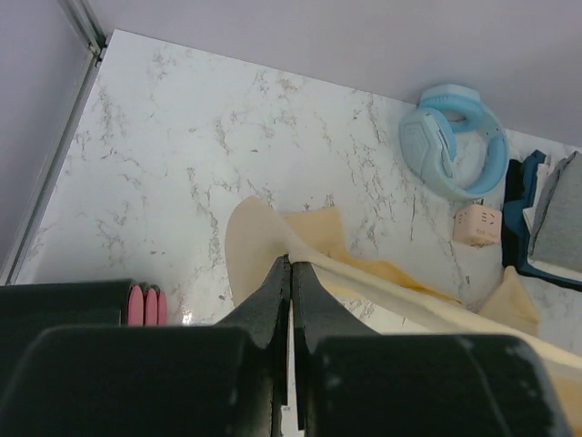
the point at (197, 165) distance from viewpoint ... 59.1 cm.
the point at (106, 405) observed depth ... 3.0 cm.
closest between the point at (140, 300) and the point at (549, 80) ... The point at (140, 300).
